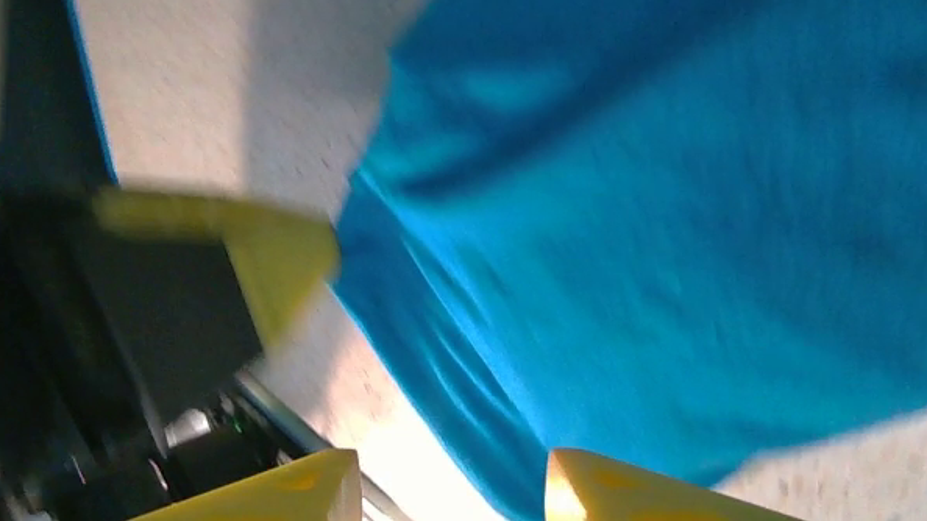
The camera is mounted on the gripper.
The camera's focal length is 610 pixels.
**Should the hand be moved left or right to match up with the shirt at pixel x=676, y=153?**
Right

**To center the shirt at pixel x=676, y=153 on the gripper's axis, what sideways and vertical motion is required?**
Right: 2.2 inches, up: 1.1 inches

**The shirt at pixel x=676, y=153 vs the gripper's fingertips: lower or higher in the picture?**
Higher

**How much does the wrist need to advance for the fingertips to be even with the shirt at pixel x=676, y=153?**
3.0 inches

